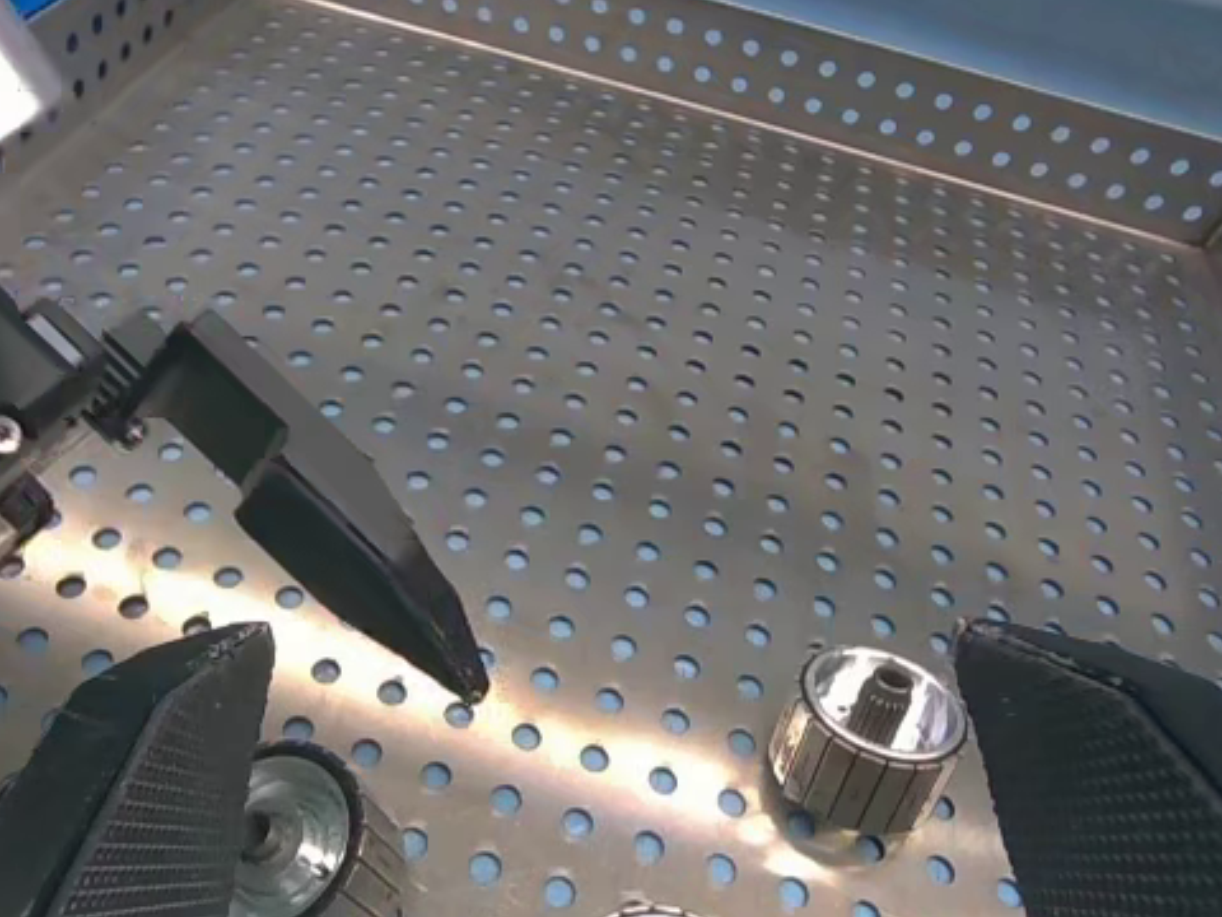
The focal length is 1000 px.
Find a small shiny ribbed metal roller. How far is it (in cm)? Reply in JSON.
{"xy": [869, 742], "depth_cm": 22.7}
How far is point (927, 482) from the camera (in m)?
0.319
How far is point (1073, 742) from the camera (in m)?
0.083
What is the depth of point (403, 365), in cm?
32.0
